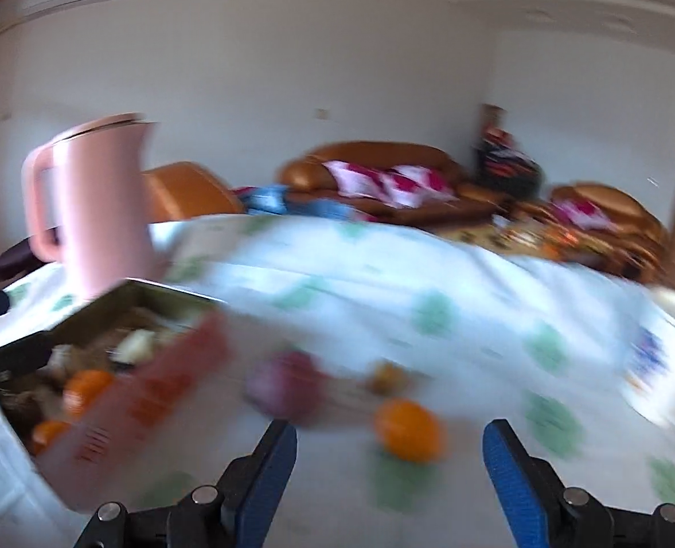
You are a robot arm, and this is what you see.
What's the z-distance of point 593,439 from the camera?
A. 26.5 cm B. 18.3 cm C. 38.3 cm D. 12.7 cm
B.
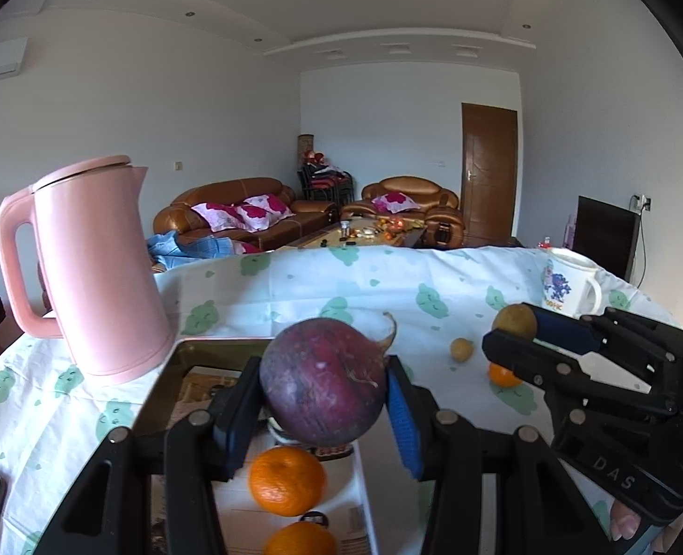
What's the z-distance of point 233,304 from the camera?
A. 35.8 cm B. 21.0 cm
A.
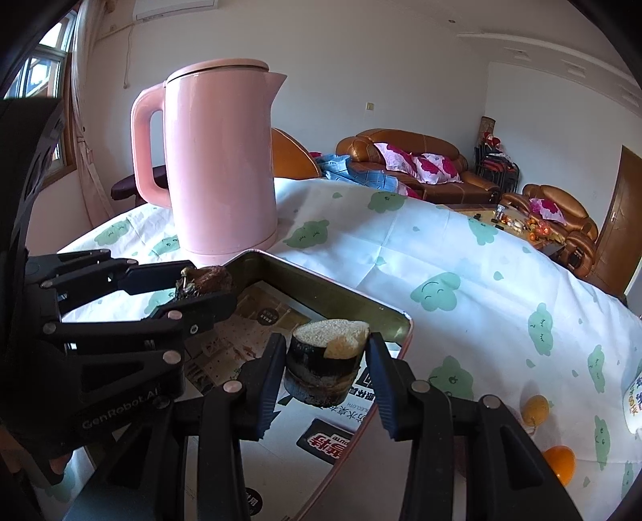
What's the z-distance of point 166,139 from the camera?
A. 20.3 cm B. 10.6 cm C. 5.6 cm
A.
